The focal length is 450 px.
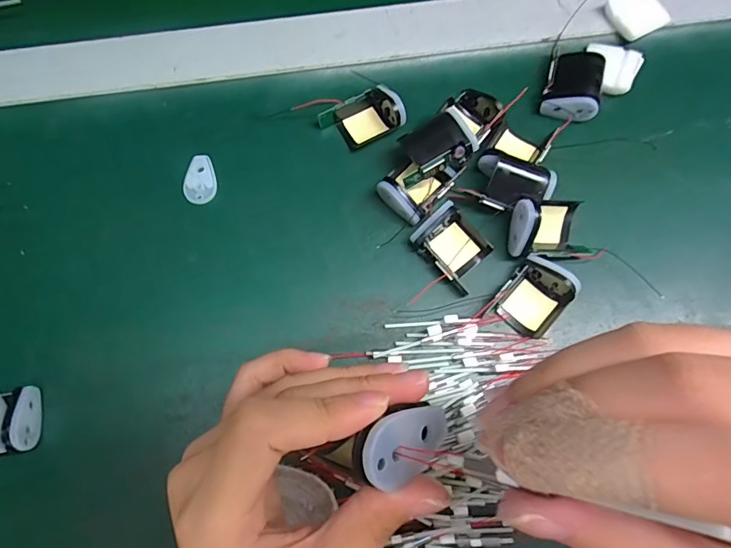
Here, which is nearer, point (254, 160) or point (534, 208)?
point (534, 208)

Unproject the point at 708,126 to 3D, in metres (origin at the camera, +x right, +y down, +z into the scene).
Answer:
(0.241, -0.105, 0.339)

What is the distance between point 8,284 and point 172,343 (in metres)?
0.12

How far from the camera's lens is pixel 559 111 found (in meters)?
0.33

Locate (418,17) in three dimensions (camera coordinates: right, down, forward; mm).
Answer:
(39, -196, 350)

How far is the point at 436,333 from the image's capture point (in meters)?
0.28

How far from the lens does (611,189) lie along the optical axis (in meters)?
0.31

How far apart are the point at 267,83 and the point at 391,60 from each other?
94 millimetres

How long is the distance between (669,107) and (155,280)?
0.38 meters

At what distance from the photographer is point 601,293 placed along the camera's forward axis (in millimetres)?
304

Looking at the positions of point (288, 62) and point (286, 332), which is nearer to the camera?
point (286, 332)

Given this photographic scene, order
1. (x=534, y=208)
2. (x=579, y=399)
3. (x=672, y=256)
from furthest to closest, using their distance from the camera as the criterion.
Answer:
(x=672, y=256), (x=534, y=208), (x=579, y=399)

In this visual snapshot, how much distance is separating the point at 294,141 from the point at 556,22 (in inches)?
8.60

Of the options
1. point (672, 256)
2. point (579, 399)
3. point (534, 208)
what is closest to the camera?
point (579, 399)

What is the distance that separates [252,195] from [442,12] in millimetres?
206

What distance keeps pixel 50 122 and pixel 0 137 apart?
0.120 ft

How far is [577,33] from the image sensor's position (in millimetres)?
355

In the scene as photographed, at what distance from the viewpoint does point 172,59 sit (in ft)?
1.09

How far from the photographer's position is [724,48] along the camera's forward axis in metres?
0.36

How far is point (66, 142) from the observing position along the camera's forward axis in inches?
12.38

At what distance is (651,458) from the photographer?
0.09 m

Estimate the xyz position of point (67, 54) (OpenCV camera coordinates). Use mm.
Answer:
(-224, -165, 326)

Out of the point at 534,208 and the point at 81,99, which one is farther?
the point at 81,99
